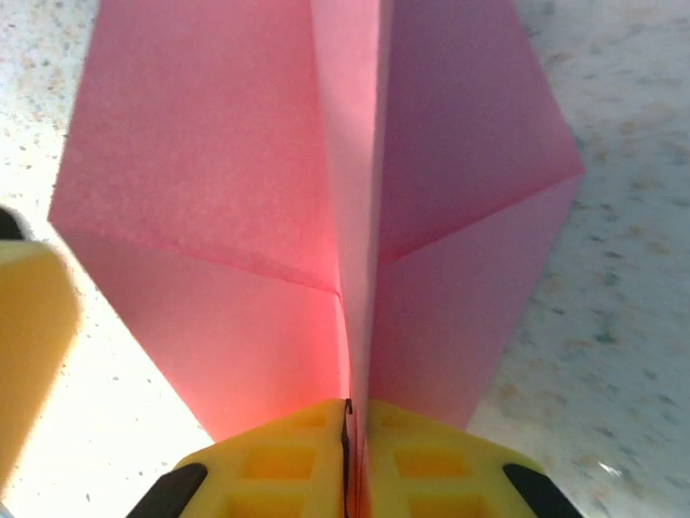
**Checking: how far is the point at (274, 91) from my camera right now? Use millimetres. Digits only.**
91

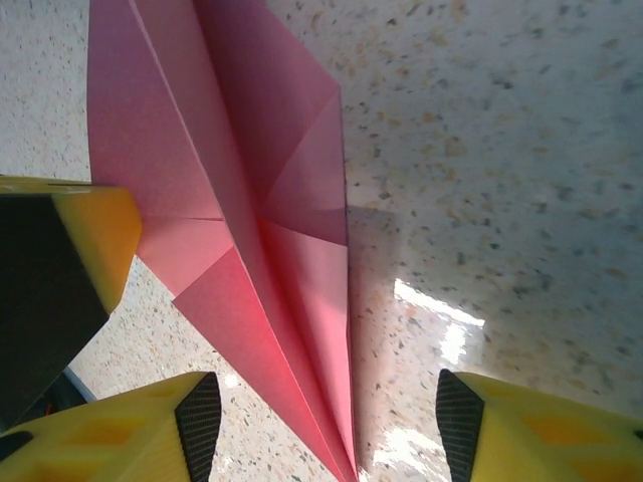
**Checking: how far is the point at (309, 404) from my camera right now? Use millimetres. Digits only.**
131

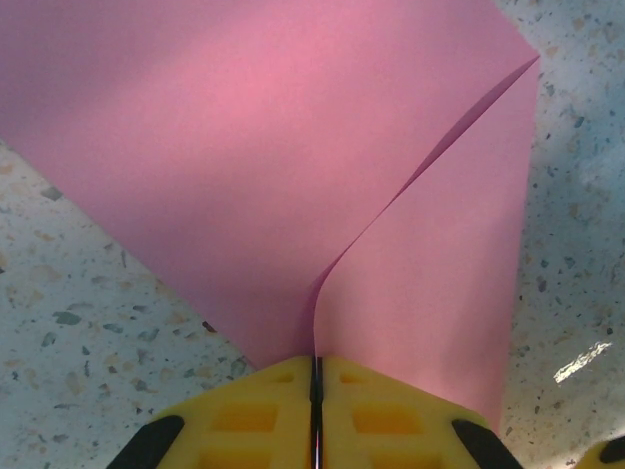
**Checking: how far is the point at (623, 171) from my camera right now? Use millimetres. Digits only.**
102

